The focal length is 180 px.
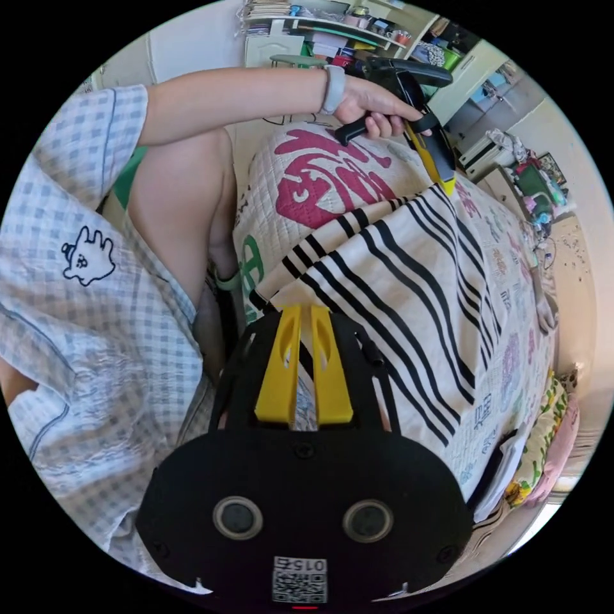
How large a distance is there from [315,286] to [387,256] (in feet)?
0.244

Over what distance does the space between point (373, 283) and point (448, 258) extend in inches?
4.33

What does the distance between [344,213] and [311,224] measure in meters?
0.035

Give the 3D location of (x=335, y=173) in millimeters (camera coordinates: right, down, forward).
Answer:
(33, -150, 163)

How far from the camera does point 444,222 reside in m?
0.167

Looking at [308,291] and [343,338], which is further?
[308,291]

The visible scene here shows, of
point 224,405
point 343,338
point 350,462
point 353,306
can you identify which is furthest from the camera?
point 353,306

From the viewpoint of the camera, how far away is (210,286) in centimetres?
46.7

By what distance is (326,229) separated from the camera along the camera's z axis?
5.93 inches

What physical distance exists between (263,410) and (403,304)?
14.0cm

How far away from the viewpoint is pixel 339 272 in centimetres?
14.7

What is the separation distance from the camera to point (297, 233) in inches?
6.43

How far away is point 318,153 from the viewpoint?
16.2 cm

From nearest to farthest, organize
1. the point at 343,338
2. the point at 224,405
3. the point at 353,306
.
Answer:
the point at 224,405
the point at 343,338
the point at 353,306

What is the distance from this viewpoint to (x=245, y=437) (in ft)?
0.154

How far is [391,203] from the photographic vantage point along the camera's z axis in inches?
6.40

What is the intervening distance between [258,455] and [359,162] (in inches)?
10.80

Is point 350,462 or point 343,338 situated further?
point 343,338

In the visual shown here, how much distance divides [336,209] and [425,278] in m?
0.111

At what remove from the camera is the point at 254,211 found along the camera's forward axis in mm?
188

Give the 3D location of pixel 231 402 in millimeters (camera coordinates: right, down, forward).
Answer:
(-29, 36, 63)

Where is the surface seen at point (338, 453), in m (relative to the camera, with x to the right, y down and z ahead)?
(0.010, 0.042, 0.043)

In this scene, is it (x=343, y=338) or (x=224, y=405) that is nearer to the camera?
(x=224, y=405)
